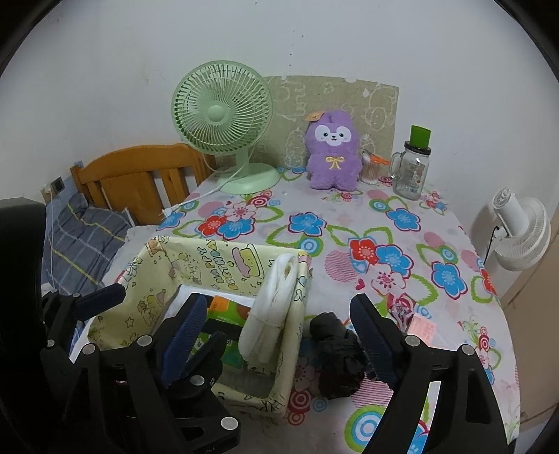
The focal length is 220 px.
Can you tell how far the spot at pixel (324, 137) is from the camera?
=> 483mm
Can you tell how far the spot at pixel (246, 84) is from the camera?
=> 333mm
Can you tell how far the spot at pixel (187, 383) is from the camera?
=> 76mm
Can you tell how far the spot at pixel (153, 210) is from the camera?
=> 835mm
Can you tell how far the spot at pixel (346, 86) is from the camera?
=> 457mm
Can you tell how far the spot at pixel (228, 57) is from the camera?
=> 441mm
